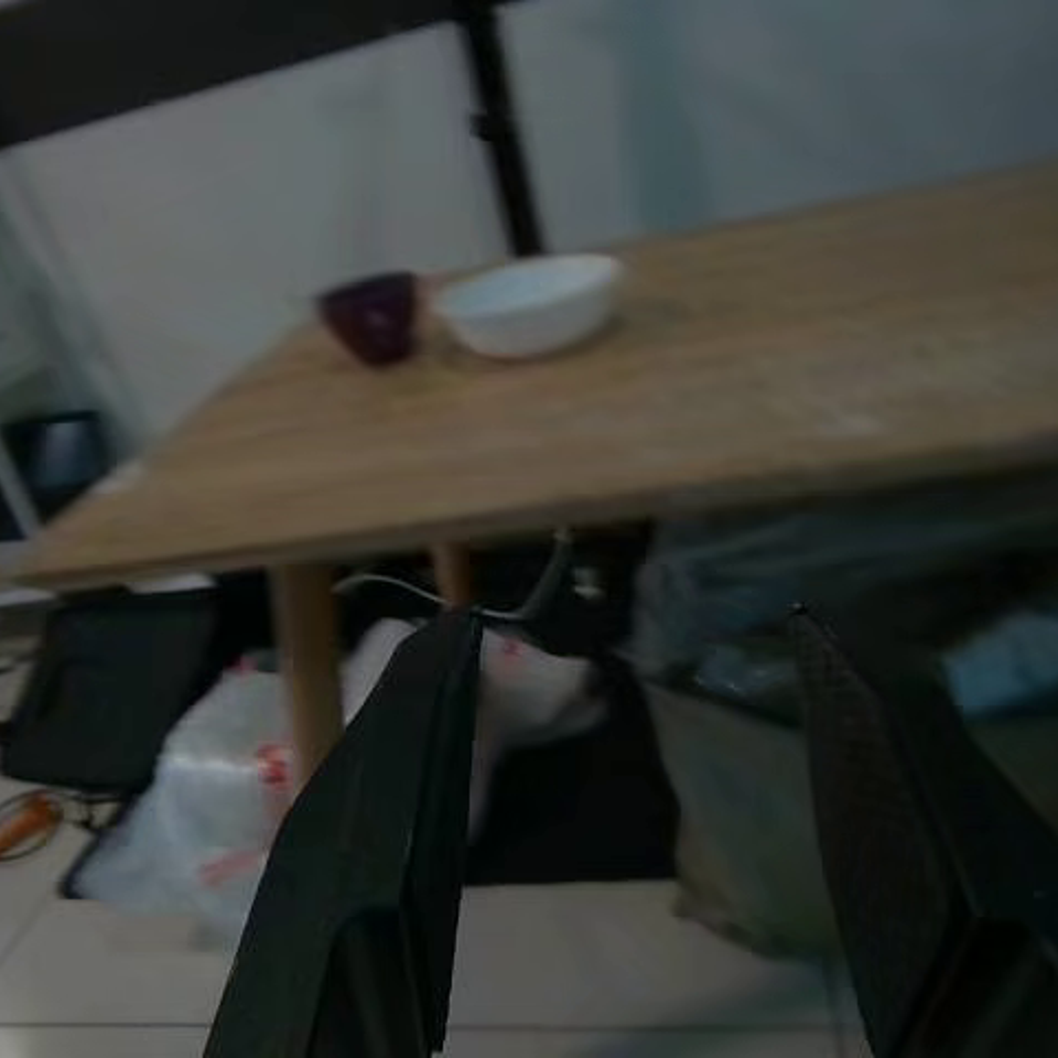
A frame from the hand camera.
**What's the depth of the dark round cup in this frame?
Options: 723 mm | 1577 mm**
723 mm

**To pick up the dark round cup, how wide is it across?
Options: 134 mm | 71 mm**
71 mm

